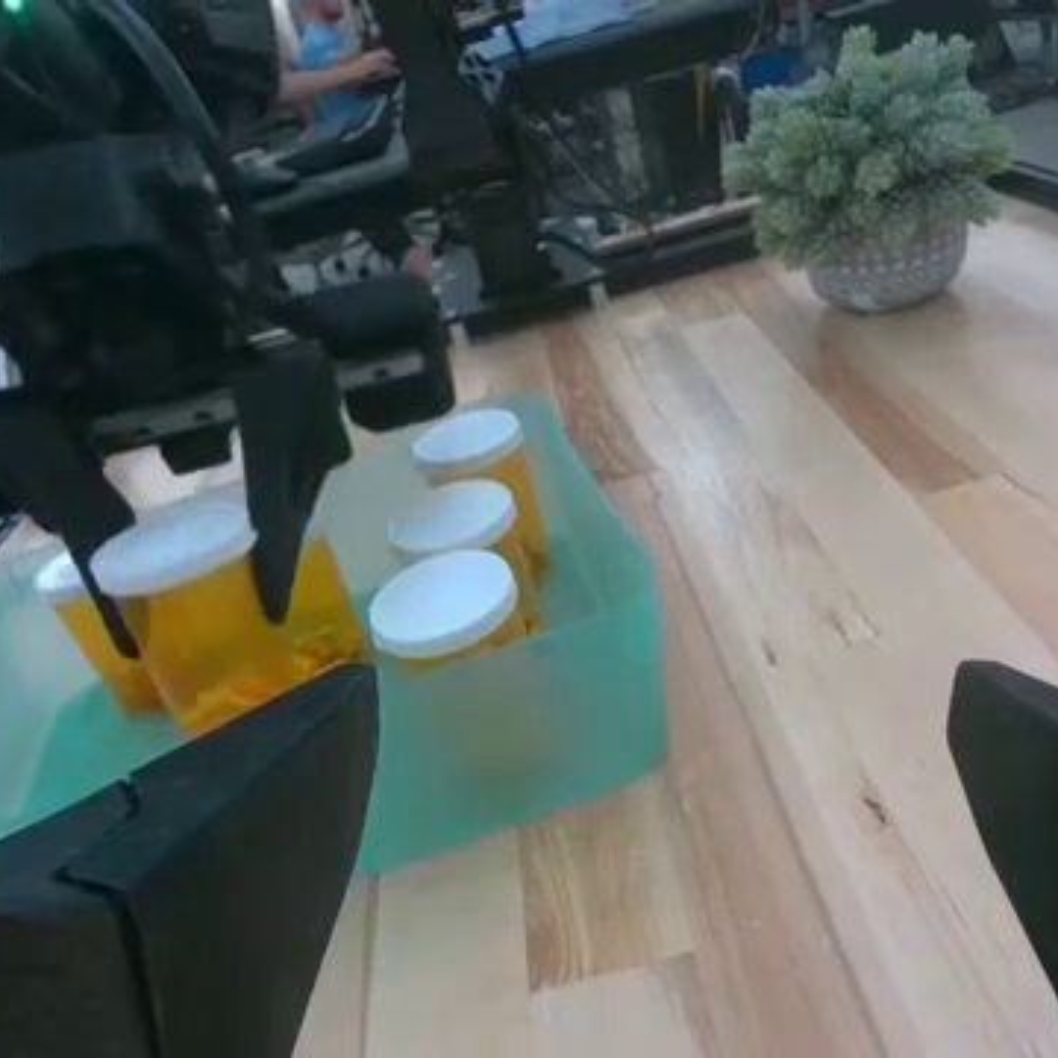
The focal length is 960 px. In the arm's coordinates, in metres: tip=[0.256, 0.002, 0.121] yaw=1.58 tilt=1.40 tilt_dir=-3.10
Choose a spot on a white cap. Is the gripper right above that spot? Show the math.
White cap: pixel (445, 601)
Going straight down, the gripper lands: below the picture
Error right in the picture ≈ -0.066 m
Error up in the picture ≈ 0.143 m
Picture right, in the arm's axes = (cos(yaw), sin(yaw)) = (cos(1.58), sin(1.58)) = (-0.009, 1.000)
Picture up, in the arm's axes = (-sin(yaw), cos(yaw)) = (-1.000, -0.009)
Move = error right · picture right + error up · picture up = -0.066 · (-0.009, 1.000) + 0.143 · (-1.000, -0.009) = (-0.142, -0.067) m
Goal = tip + move = (0.256, 0.002) + (-0.142, -0.067) = (0.114, -0.065) m
Distance to move = √((-0.142)² + (-0.067)²) = 0.157 m
Lined up (within 0.02 m)? 0.157 ≥ 0.02, so no
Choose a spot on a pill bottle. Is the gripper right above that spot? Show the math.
Pill bottle: pixel (471, 445)
Going straight down, the gripper lands: below the picture
Error right in the picture ≈ -0.069 m
Error up in the picture ≈ 0.250 m
Picture right, in the arm's axes = (cos(yaw), sin(yaw)) = (cos(1.58), sin(1.58)) = (-0.009, 1.000)
Picture up, in the arm's axes = (-sin(yaw), cos(yaw)) = (-1.000, -0.009)
Move = error right · picture right + error up · picture up = -0.069 · (-0.009, 1.000) + 0.250 · (-1.000, -0.009) = (-0.249, -0.071) m
Goal = tip + move = (0.256, 0.002) + (-0.249, -0.071) = (0.007, -0.069) m
Distance to move = √((-0.249)² + (-0.071)²) = 0.259 m
Lined up (within 0.02 m)? 0.259 ≥ 0.02, so no
